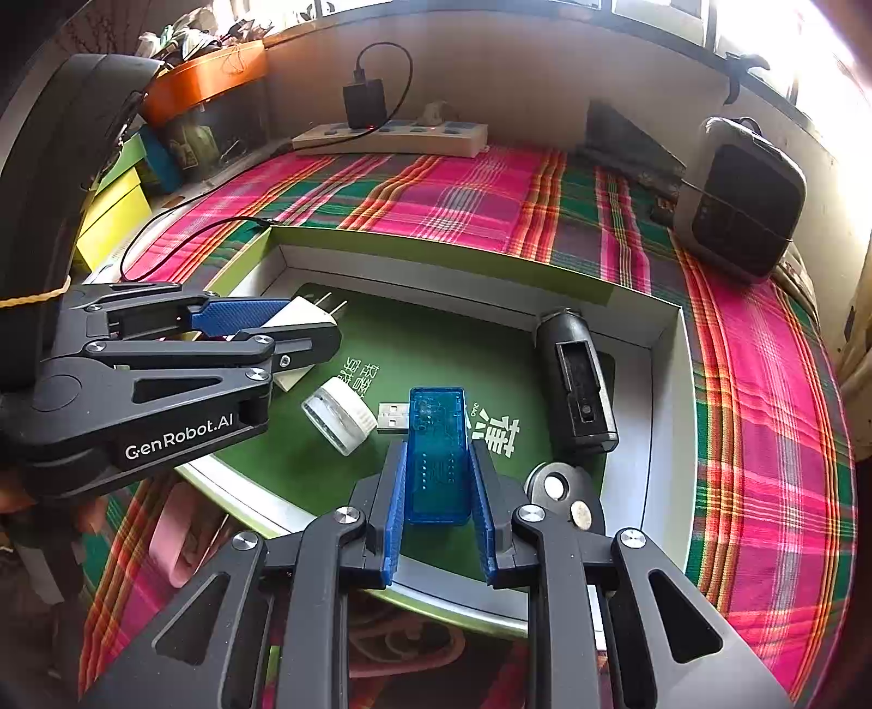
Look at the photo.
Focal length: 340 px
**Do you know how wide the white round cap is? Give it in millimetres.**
About 27 mm, judging by the image.

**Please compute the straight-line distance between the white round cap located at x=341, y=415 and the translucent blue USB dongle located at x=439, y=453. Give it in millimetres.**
Roughly 38 mm.

